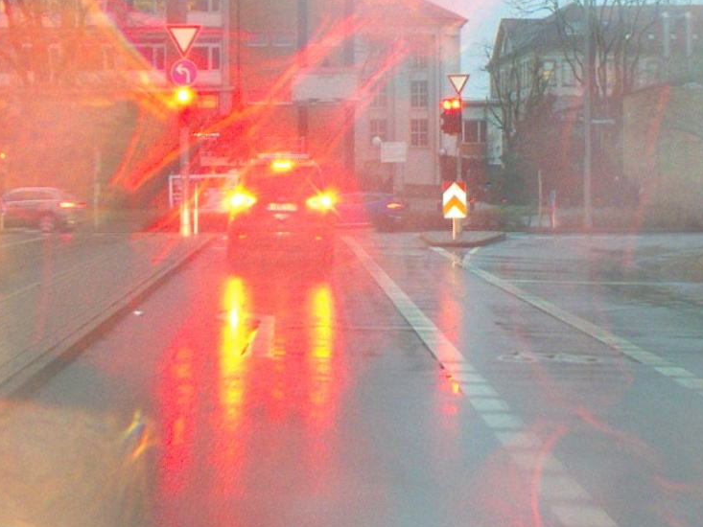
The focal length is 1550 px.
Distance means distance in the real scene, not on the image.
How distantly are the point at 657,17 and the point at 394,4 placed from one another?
10753 millimetres

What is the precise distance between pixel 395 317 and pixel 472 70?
661 cm

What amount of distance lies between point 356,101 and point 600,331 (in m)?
7.28

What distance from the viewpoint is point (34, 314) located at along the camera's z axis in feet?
50.3

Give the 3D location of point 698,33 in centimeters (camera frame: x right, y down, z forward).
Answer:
(623, -394, 2774)

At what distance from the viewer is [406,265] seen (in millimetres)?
34833

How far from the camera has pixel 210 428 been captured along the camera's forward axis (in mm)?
34958

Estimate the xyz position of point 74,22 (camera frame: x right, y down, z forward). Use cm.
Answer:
(-617, -512, 3416)

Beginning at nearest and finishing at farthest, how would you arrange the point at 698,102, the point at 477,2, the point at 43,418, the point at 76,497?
1. the point at 76,497
2. the point at 43,418
3. the point at 698,102
4. the point at 477,2

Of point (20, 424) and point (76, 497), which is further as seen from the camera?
point (20, 424)

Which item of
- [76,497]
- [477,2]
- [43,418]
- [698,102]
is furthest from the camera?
[477,2]

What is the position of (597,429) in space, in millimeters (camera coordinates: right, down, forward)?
(5380, 3465, 34328)

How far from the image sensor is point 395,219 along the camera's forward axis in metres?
34.9

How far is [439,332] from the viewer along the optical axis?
3478 cm

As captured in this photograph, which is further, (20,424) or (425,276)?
(425,276)

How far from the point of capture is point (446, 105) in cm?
3464

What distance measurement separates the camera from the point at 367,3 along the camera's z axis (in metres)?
34.5

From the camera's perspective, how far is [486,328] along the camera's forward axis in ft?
114

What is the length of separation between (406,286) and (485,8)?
20.3 feet

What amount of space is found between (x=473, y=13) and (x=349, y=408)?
385 inches

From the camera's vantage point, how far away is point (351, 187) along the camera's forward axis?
115 ft

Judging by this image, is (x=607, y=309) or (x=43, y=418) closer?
(x=43, y=418)

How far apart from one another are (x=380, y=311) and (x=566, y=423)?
4.71 metres
